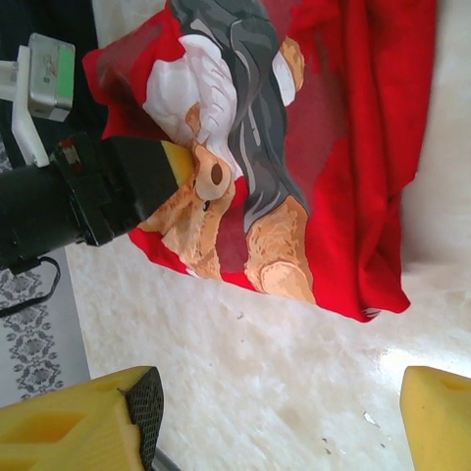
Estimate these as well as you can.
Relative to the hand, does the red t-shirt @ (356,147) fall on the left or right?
right
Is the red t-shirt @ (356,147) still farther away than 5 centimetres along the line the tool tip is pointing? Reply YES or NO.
YES
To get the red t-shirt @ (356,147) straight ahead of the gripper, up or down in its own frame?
up
